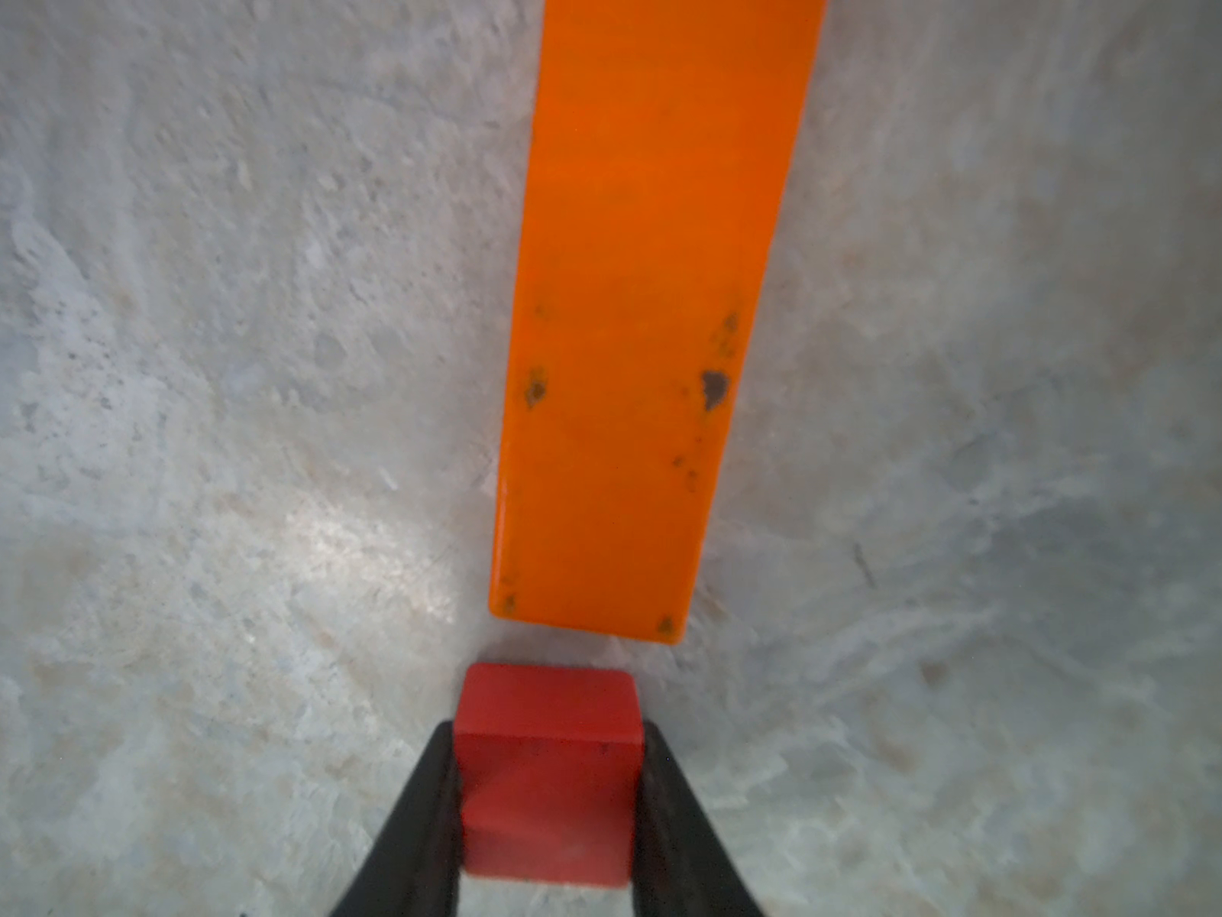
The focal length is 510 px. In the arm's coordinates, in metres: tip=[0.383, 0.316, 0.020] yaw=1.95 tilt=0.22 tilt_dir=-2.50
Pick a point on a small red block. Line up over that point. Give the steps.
Small red block: at (544, 762)
Where the gripper would land: (555, 751)
Error right in the image ≈ -0.001 m
Error up in the image ≈ 0.010 m, after correcting for the viewing angle (in raw pixels, the point is below the landing spot)
Image right, in the arm's axes = (cos(yaw), sin(yaw)) = (cos(1.95), sin(1.95)) = (-0.370, 0.929)
Image up, in the arm's axes = (-sin(yaw), cos(yaw)) = (-0.929, -0.370)
Move = error right × image right + error up × image up = -0.001 × (-0.370, 0.929) + 0.010 × (-0.929, -0.370) = (-0.009, -0.005) m
Target = tip + move = (0.383, 0.316) + (-0.009, -0.005) = (0.374, 0.311) m
Distance to move = √((-0.009)² + (-0.005)²) = 0.010 m
Already lined up (within 0.02 m)? 0.010 < 0.02, so yes
